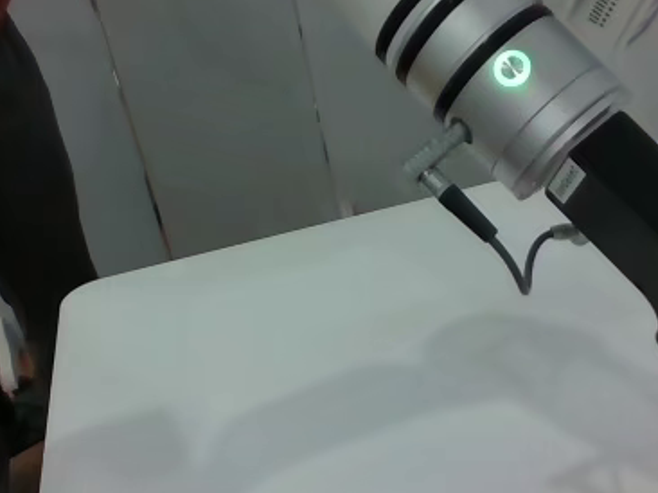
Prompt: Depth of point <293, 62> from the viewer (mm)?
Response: Approx. 2091 millimeters.

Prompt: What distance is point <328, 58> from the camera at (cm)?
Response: Approx. 209.1 centimeters.

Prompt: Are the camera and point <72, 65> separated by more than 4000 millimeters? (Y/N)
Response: N.

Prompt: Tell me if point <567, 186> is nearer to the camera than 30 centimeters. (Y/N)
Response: N.

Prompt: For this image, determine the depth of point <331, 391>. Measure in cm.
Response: Approx. 60.9 centimeters.

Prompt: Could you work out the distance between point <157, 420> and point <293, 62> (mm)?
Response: Approx. 1548 millimeters.

